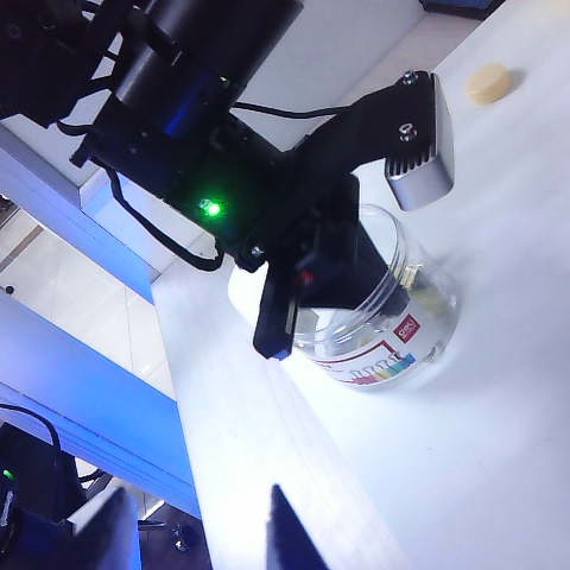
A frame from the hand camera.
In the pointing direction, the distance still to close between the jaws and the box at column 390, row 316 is 7 in.
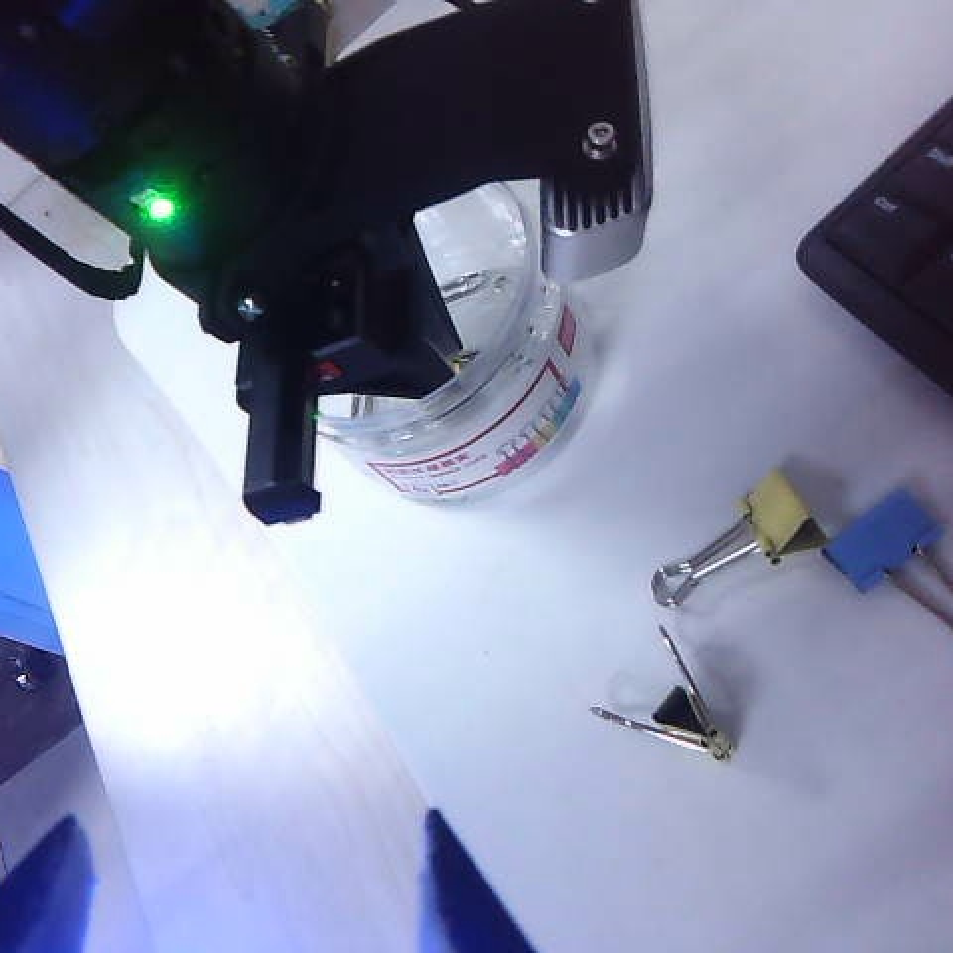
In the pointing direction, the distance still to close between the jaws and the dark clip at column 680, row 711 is 4 in.
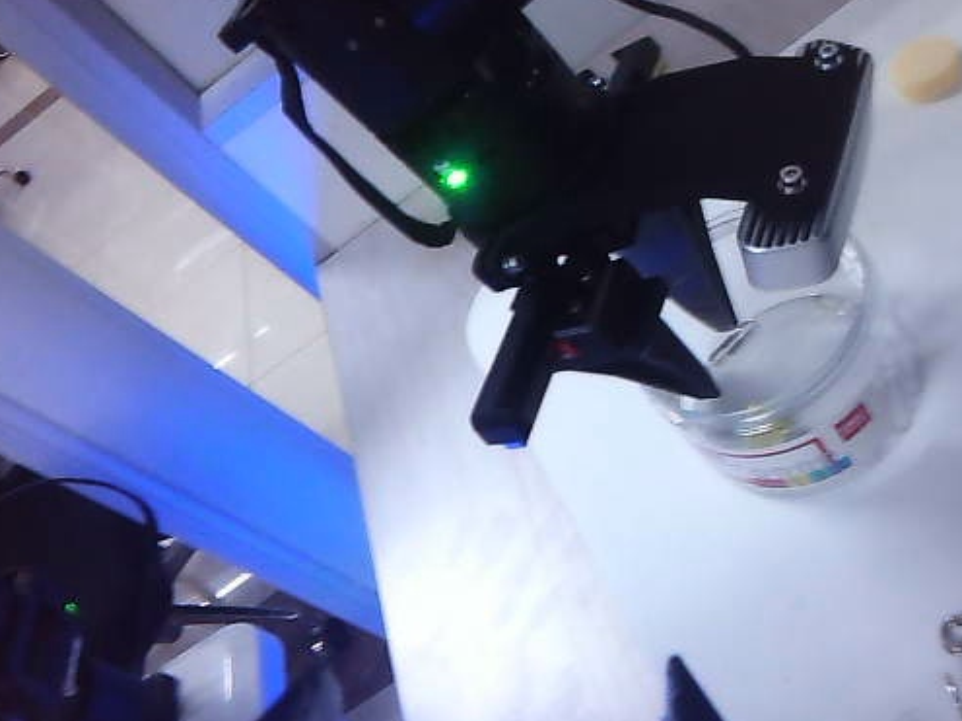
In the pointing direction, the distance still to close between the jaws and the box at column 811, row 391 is 7 in.
